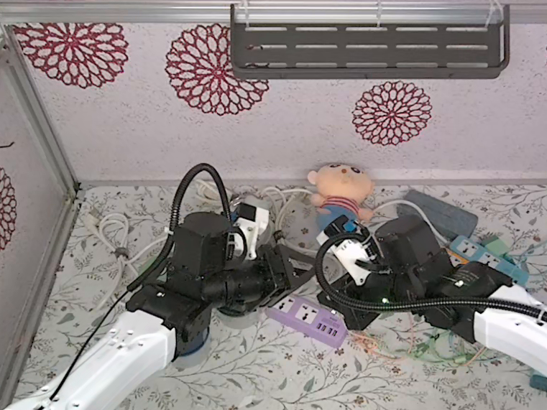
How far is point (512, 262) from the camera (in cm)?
108.5
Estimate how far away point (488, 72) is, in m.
0.95
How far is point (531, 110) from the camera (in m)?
1.14
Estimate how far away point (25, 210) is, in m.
1.10
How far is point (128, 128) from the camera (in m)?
1.16
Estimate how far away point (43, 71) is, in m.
1.05
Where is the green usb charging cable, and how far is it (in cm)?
(423, 352), 96.5 cm
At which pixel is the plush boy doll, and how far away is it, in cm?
(346, 185), 112.6 cm
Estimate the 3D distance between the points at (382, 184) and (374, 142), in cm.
10.2
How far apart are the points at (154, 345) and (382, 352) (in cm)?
52.0
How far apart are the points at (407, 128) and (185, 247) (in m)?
0.71
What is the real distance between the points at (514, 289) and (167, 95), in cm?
80.2
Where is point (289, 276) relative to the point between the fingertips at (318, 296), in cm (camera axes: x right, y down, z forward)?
-4.1, -3.7, -9.1
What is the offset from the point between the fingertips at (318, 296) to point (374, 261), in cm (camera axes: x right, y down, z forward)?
7.3, -5.6, -9.1
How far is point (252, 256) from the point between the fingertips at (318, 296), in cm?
13.5
